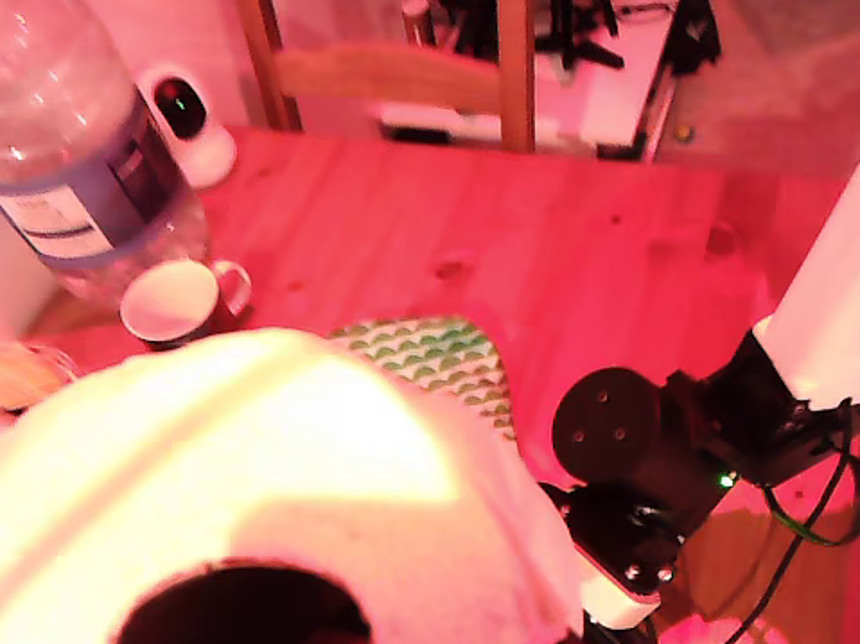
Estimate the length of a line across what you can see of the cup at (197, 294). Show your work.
Real span ≈ 11.8 cm
Opposite edges: (122, 323), (249, 276)
Span in the image = √((249 - 122)² + (323 - 276)²) = 135 px
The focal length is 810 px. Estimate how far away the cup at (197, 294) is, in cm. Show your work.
Depth = focal length × real span / span in the image = 810 × 11.8 / 135 = 70.8 cm
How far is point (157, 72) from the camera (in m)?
0.787
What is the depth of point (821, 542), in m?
0.494
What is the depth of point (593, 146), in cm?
141.6
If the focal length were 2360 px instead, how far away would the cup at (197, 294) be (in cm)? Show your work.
Depth = focal length × real span / span in the image = 2360 × 11.8 / 135 = 206.3 cm
